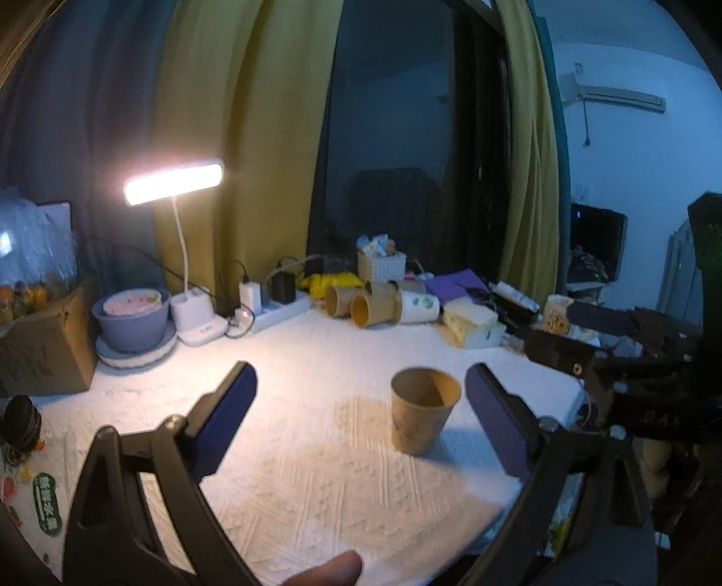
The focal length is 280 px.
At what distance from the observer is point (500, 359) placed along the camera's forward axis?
44.2 centimetres

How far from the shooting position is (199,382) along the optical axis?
347 millimetres

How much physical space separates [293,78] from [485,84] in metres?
1.05

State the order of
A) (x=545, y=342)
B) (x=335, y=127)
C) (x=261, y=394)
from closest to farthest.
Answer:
(x=545, y=342), (x=261, y=394), (x=335, y=127)

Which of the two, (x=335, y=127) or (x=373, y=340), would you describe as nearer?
(x=373, y=340)

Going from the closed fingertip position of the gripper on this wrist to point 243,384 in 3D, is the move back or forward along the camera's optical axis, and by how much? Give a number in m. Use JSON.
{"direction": "back", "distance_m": 0.028}

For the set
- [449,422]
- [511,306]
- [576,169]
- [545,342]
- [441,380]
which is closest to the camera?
[545,342]

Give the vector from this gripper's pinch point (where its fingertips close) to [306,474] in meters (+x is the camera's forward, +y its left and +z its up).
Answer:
(0.103, 0.052, -0.149)

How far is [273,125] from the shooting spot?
0.46m

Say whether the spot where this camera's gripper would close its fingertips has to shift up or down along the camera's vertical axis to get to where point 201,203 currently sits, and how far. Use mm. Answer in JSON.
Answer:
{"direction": "up", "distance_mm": 200}

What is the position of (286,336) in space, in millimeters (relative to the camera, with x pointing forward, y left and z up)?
(508, 136, -83)

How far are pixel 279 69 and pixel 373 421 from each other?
2.111ft

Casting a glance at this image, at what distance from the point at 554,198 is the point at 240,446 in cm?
136.6

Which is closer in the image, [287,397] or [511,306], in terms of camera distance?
[287,397]

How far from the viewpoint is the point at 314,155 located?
1.797 feet

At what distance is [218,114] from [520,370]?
709 mm

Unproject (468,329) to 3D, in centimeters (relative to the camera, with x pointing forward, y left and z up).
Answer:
(46.5, -19.8, -6.5)

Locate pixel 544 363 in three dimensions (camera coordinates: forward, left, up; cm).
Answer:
(12.4, -10.3, -3.8)

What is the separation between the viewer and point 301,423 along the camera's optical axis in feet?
1.00

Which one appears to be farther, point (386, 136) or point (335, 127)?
point (386, 136)

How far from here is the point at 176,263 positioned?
44.7 cm

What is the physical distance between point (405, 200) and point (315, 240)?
1.395ft

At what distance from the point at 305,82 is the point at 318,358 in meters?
0.55

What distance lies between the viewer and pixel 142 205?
373 mm

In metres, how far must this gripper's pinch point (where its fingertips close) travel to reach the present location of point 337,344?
0.37

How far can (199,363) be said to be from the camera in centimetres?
39.1

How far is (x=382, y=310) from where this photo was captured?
0.56m
